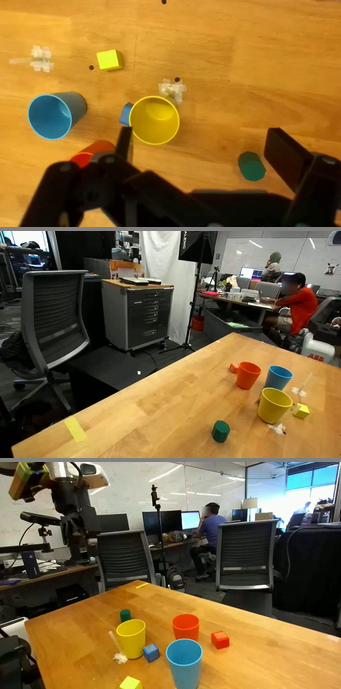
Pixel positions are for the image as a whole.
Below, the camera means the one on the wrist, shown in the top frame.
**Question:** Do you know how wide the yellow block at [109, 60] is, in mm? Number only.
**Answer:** 43

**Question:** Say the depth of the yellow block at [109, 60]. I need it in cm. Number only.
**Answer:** 41.9

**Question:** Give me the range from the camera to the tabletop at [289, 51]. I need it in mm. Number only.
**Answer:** 395

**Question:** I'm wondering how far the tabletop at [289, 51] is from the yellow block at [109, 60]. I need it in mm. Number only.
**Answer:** 293

